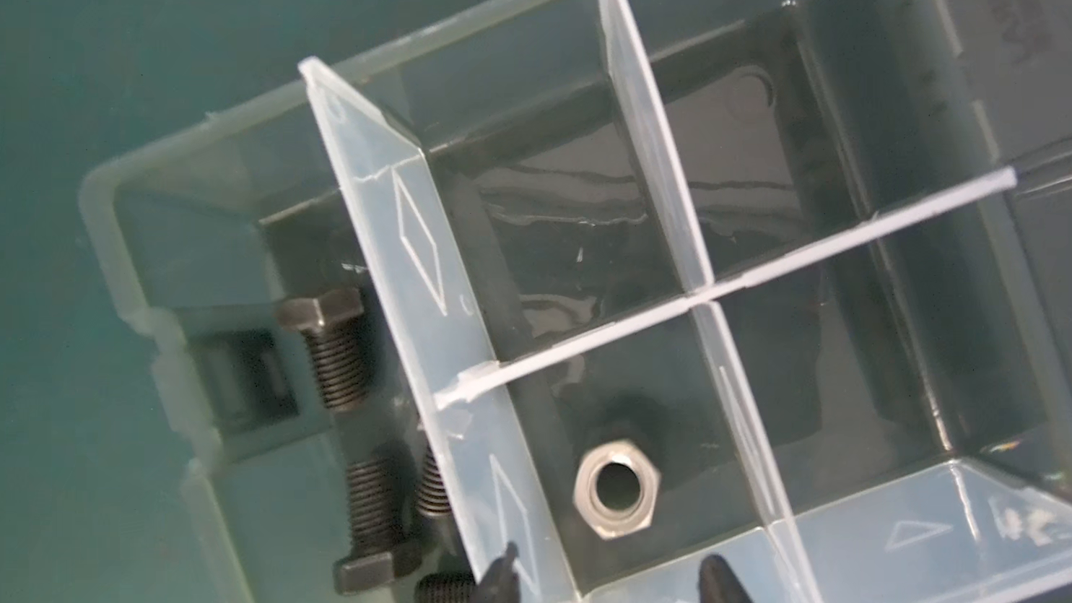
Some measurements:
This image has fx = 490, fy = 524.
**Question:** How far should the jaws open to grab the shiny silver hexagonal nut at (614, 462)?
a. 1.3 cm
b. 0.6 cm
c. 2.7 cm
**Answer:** c

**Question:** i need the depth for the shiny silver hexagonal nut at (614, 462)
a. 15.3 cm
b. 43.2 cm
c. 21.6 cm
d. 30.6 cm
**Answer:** a

